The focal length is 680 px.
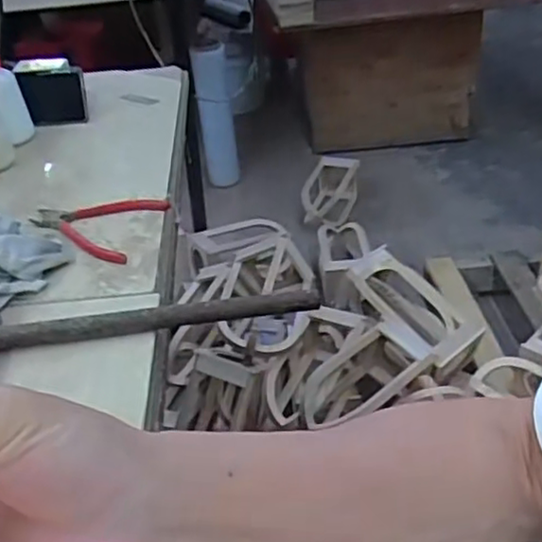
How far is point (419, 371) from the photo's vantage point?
1187 mm

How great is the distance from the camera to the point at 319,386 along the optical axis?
1.17m

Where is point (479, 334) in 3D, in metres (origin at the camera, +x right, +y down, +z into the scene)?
(0.378, 0.115, 1.237)

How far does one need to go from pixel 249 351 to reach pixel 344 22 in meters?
1.11

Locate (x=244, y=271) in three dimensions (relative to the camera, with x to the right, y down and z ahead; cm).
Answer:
(-5.4, 0.2, 138.4)

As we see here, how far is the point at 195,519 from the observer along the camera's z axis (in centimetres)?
23.9

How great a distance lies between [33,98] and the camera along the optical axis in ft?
3.13

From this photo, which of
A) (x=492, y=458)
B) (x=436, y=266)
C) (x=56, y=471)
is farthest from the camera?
(x=436, y=266)

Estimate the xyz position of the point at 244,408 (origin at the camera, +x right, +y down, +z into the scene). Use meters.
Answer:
(-0.052, 0.267, 1.331)

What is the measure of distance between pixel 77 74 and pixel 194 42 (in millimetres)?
1148

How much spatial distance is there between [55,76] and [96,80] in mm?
90

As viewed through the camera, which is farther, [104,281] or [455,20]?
[455,20]

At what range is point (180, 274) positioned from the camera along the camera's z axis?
1.58 m

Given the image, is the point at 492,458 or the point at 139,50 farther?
the point at 139,50

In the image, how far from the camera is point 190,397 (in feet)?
4.46

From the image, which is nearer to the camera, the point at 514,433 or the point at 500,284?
the point at 514,433

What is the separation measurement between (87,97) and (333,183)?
116.1 cm

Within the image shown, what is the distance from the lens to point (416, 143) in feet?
7.51

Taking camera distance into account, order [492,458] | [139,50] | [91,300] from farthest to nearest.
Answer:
[139,50], [91,300], [492,458]

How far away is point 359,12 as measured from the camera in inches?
74.13

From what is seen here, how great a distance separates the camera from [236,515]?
0.823 ft

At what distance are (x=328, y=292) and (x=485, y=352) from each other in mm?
422

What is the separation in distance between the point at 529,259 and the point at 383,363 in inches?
20.40
